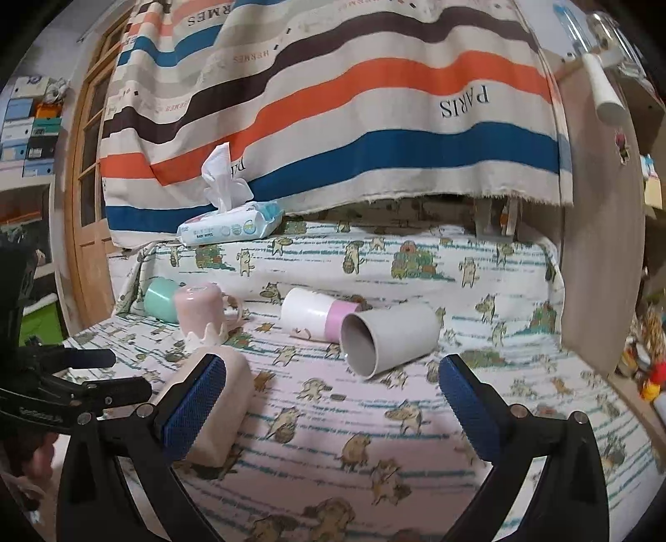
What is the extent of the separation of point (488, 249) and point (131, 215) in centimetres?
78.4

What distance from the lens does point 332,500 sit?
0.450 ft

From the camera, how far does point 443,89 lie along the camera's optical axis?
0.332 m

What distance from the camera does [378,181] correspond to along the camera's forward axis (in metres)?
0.365

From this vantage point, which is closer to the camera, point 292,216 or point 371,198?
point 371,198

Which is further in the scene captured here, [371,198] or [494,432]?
[371,198]

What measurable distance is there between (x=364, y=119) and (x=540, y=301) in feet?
1.514

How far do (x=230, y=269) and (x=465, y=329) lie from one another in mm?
451

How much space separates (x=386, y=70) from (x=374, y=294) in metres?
0.391

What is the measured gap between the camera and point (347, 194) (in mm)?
437

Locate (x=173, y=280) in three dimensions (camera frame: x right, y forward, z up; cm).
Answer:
(-37.0, 51.3, 0.3)

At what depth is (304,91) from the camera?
38.7cm

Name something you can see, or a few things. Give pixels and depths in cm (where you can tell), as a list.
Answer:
- wooden panel (600, 249)
- grey cup (389, 335): 27.3 cm
- striped hanging cloth (333, 104): 38.4 cm
- mint cup (160, 298): 44.9 cm

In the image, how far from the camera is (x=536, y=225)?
0.389 m

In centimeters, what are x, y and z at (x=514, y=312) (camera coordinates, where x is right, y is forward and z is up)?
(33.6, 38.4, -5.6)

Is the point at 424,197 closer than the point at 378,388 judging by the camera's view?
No

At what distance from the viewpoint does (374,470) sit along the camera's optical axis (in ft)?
0.540

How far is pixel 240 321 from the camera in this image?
1.510ft
